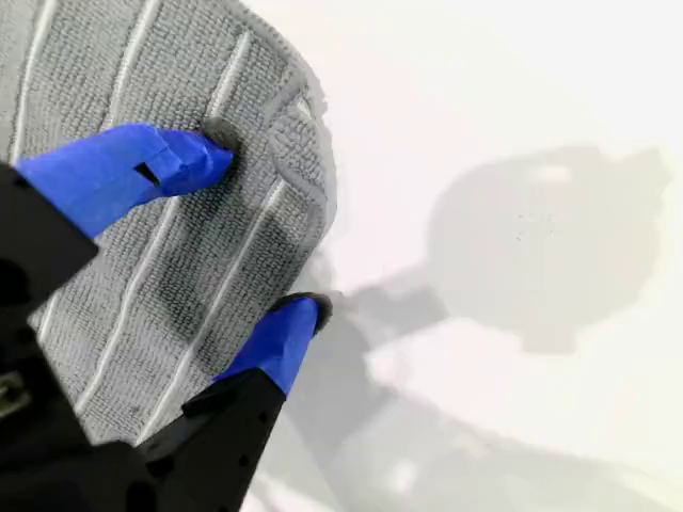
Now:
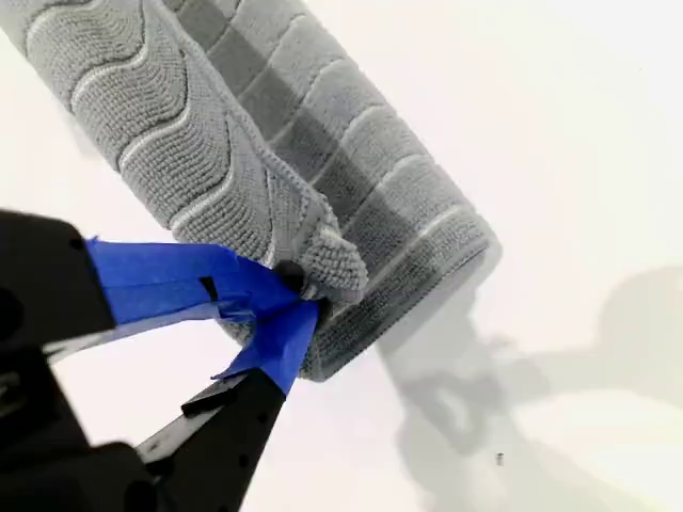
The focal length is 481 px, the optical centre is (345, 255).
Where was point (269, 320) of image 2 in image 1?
moved
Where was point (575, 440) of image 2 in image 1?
out of view
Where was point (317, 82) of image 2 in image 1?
hidden
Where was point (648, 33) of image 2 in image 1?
out of view
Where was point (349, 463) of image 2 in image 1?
out of view
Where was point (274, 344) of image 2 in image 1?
on the gripper
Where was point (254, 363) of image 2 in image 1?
on the gripper
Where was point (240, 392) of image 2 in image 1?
on the gripper
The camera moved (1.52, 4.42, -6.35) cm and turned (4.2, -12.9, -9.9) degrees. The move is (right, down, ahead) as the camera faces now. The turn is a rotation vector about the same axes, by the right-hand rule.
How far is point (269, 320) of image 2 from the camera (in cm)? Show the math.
Same point in image 1: it moved, so can't triangulate
Depth by eye: about 12.6 cm
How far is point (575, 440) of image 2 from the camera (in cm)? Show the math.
Same point in image 1: out of view, so can't triangulate
Depth by eye: about 16.6 cm
